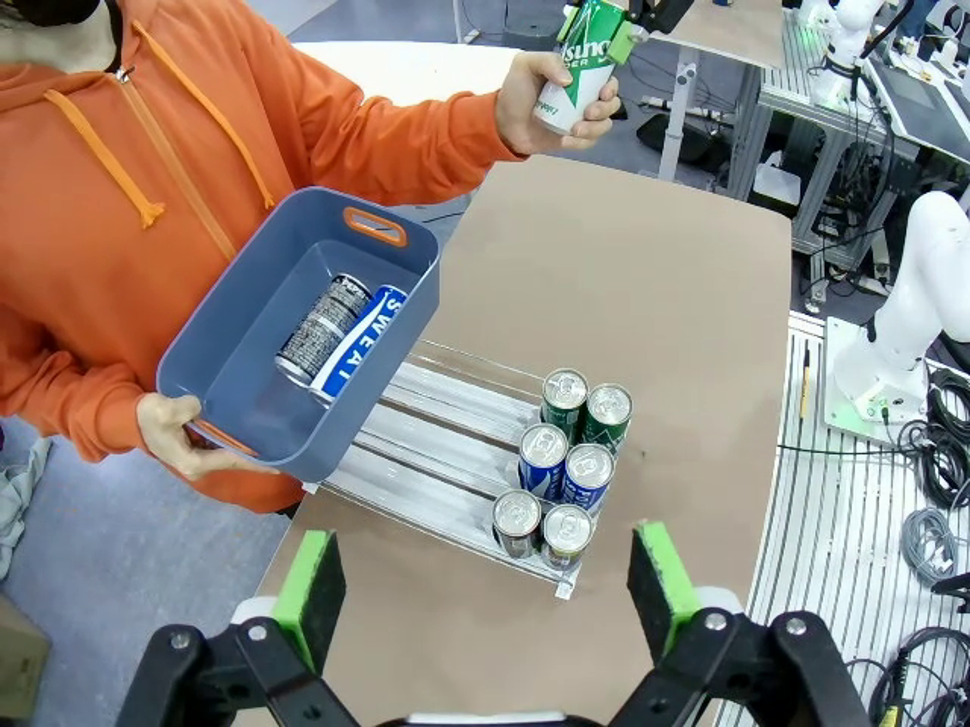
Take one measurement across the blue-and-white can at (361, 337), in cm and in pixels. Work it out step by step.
Physical span ≈ 13.4 cm
Edges: (318, 397), (396, 289)
Span in the image = √((396 - 318)² + (397 - 289)²) = 133 px
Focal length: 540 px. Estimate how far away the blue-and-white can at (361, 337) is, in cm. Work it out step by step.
Depth = focal length · physical span / span in the image = 540 · 13.4 / 133 = 54.4 cm
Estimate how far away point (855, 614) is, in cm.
66.0
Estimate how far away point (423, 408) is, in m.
0.756
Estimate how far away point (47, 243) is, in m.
0.367
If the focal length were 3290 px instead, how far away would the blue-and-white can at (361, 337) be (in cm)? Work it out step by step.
Depth = focal length · physical span / span in the image = 3290 · 13.4 / 133 = 331.5 cm
